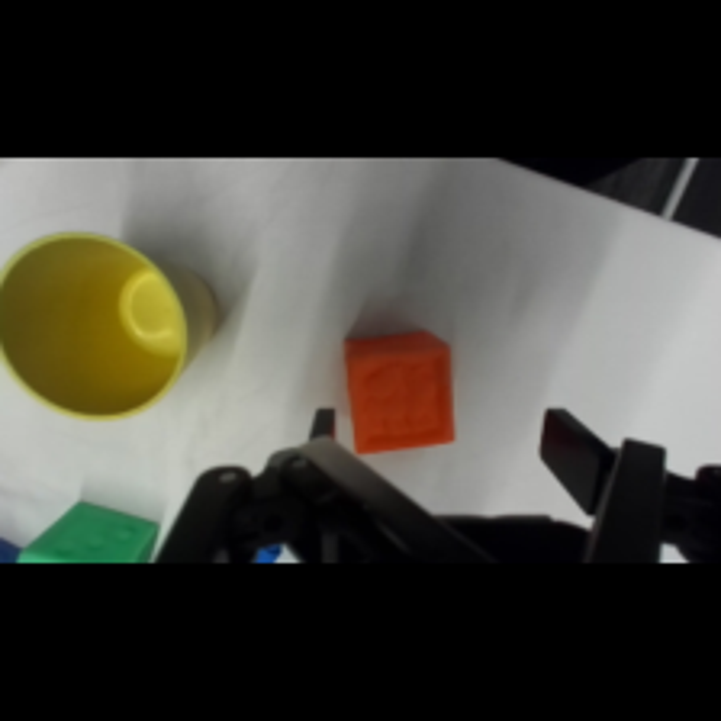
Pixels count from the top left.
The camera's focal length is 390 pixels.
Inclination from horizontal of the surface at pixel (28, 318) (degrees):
81
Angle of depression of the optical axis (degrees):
78
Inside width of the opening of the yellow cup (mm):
75
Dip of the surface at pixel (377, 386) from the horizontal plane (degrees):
0
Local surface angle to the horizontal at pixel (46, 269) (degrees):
83
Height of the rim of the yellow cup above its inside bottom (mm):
77
